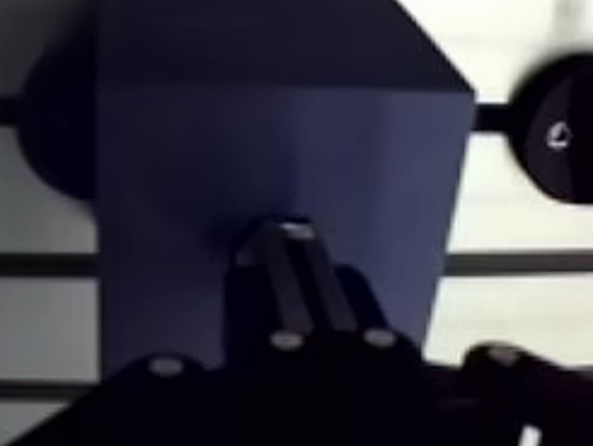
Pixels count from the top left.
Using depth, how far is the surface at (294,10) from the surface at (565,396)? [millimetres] Roughly 119mm
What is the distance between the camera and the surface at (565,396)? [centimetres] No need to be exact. Roughly 13cm
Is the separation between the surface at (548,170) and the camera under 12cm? No
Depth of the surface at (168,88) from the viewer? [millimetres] Roughly 170mm
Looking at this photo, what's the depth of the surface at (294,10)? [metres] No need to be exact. Roughly 0.21m
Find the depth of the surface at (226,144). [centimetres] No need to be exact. Roughly 18cm
